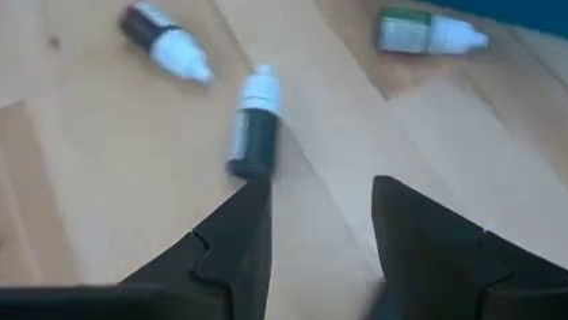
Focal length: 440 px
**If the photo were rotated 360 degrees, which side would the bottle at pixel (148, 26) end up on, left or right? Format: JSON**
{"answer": "left"}

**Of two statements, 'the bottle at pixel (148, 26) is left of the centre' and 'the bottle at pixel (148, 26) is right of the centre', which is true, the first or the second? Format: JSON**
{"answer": "the first"}

